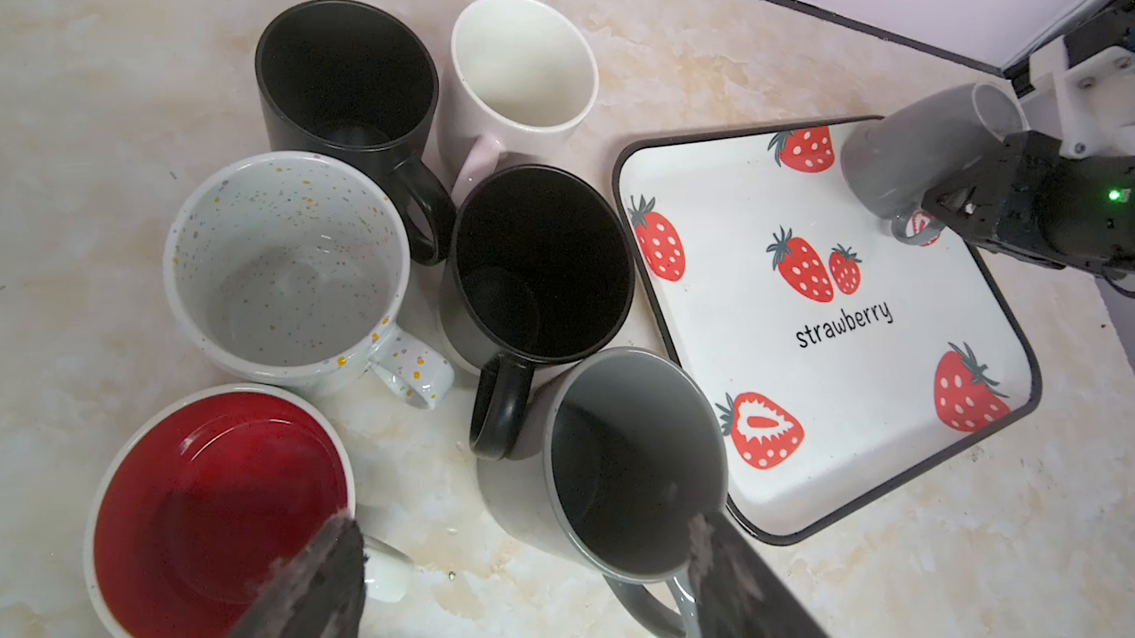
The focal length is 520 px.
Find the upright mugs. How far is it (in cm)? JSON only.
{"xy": [284, 269], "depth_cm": 28.4}
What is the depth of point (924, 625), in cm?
34.1
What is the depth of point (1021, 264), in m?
0.512
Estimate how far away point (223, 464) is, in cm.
24.6
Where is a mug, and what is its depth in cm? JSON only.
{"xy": [916, 157], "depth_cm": 41.6}
